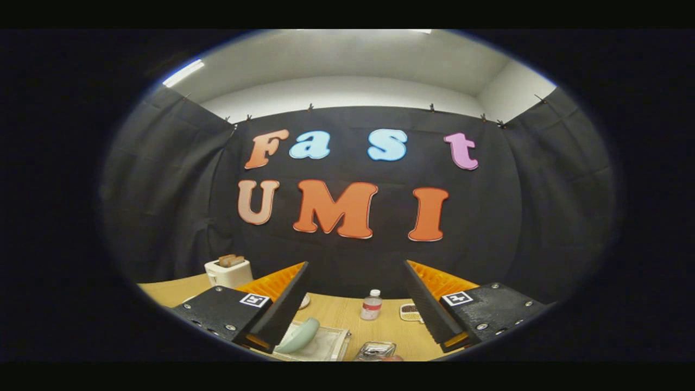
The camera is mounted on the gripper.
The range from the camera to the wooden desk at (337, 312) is 443 mm.
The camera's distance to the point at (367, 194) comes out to 593 mm.
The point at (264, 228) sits 620 mm from the camera.
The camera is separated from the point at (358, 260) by 562 mm.
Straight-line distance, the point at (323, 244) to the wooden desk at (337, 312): 291 mm.
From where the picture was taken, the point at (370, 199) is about 589 mm away.
